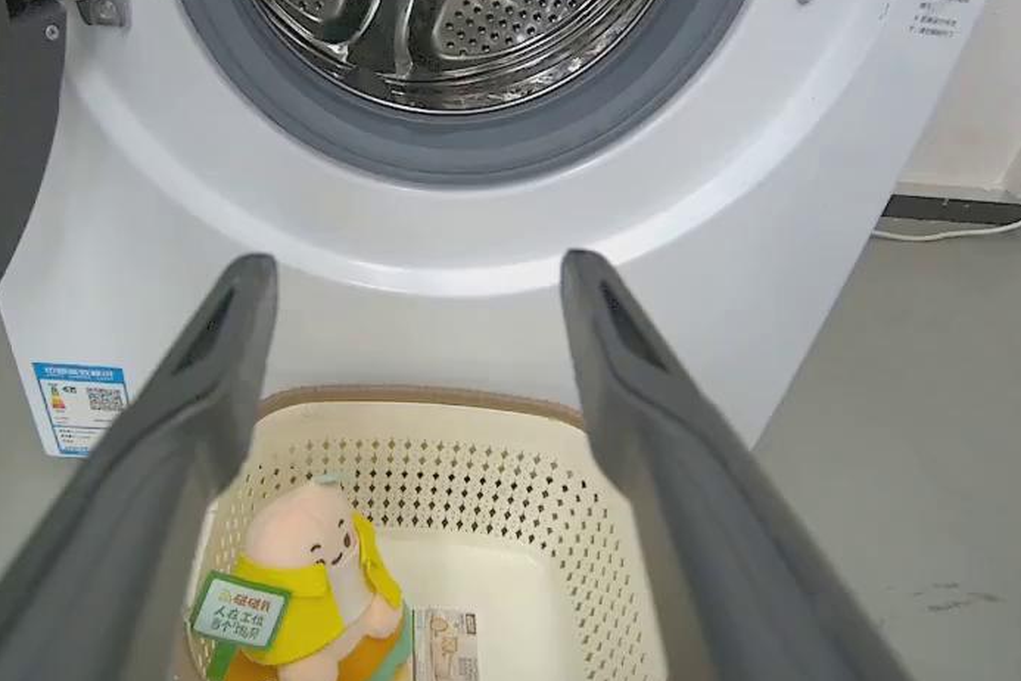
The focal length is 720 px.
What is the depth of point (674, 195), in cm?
48.3
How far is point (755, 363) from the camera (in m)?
0.552
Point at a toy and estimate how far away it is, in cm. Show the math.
Location: (314, 557)
Edges: (249, 527), (360, 643)
Span in the image = √((360 - 249)² + (643 - 527)²) = 161 px
Real span ≈ 10.2 cm
Depth = focal length · real span / span in the image = 720 · 10.2 / 161 = 45.6 cm
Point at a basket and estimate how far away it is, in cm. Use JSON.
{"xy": [483, 496], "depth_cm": 58.5}
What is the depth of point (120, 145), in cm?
44.0
